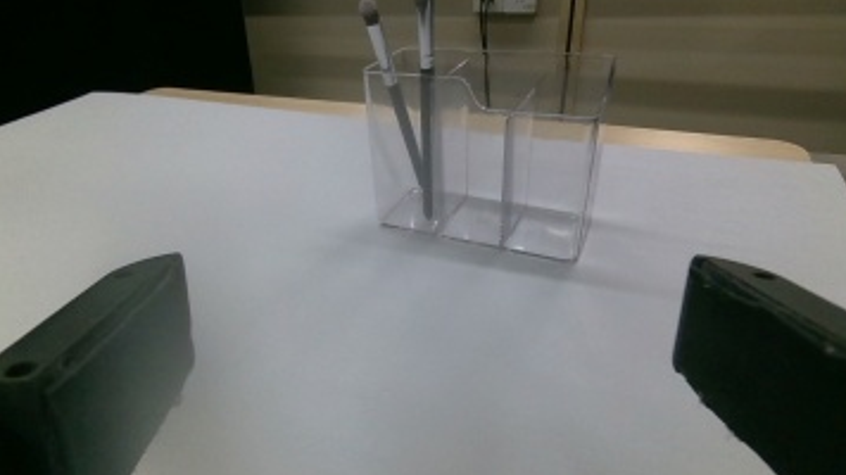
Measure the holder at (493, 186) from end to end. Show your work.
True span ≈ 12.8 cm
Opposite edges: (370, 148), (598, 158)
Span in pixels = sqrt((598 - 370)^2 + (158 - 148)^2) = 228 px
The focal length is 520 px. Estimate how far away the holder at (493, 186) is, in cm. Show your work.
Depth = focal length * true span / span in pixels = 520 * 12.8 / 228 = 29.2 cm
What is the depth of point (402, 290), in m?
0.28
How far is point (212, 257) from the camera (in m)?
0.32
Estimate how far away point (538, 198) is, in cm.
27.8
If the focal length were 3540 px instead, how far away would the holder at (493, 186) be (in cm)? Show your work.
Depth = focal length * true span / span in pixels = 3540 * 12.8 / 228 = 198.7 cm
